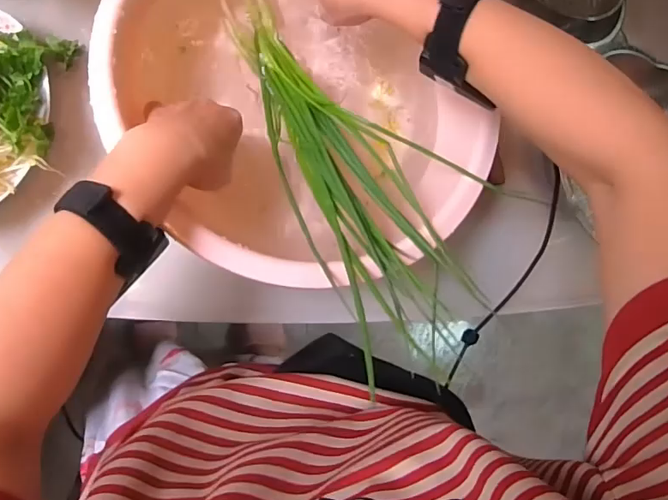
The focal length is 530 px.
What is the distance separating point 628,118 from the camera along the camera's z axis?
0.245m

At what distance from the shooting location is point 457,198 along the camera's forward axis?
0.424 meters

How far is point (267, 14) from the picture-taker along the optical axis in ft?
1.476

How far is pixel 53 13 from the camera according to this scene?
436 mm

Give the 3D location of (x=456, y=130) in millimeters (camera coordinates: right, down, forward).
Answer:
(114, -106, 468)

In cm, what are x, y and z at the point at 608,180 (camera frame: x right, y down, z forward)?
(15.2, -3.2, 26.1)

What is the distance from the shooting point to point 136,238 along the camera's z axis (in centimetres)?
29.5

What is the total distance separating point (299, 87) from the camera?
43.3cm

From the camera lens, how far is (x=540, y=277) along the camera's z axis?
0.580 metres

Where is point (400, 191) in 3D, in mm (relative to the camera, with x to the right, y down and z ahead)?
(52, -44, 408)

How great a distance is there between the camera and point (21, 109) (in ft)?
1.183

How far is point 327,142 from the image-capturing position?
1.374 feet
